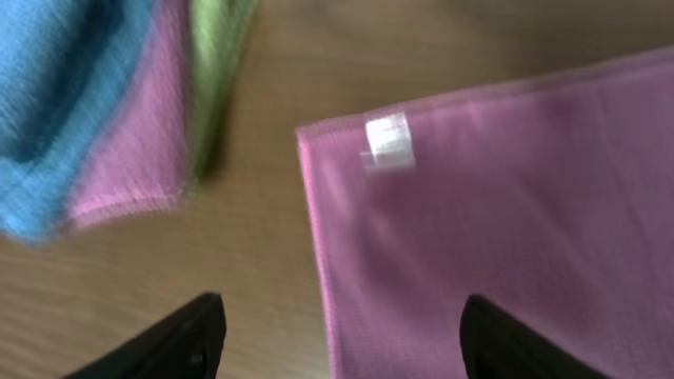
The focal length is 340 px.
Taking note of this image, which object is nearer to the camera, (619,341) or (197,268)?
(619,341)

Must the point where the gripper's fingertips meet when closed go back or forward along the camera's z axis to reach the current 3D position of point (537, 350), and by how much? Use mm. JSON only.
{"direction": "back", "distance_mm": 32}

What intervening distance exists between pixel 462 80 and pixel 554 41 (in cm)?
4.6

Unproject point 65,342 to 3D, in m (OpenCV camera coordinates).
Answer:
(-0.166, 0.092, 0.205)

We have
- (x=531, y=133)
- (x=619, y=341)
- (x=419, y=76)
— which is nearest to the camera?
(x=619, y=341)

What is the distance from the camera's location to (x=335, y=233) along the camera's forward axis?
173 millimetres

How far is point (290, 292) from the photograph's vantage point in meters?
0.17

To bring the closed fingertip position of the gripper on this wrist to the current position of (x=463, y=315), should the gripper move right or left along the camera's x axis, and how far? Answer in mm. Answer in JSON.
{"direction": "right", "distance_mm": 35}

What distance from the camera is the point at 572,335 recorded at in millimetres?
135

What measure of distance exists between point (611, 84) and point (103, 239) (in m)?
0.29

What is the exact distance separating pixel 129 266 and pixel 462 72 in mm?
219

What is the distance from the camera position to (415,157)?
0.17 m

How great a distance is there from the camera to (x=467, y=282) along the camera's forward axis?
15.1 cm

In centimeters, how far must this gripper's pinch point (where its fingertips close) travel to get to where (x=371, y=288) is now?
6.9

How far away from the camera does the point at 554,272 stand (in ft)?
0.47

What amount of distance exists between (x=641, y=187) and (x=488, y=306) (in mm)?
109

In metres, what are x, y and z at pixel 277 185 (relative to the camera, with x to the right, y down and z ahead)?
(-0.034, -0.003, 0.188)

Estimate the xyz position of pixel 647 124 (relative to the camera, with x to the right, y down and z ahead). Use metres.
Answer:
(0.131, -0.028, 0.144)

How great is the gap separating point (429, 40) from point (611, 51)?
83 mm

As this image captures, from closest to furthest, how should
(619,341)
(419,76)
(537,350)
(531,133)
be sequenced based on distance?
(537,350)
(619,341)
(531,133)
(419,76)

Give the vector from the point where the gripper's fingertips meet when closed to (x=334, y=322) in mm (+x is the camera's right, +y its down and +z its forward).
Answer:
(-2, 29, 67)

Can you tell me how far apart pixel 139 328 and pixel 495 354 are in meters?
0.19

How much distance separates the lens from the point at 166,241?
201 millimetres

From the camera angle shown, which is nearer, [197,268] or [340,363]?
[340,363]

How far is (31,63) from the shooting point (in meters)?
0.14

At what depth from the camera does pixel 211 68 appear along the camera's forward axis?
0.20 metres

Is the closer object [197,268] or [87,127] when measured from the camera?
[87,127]
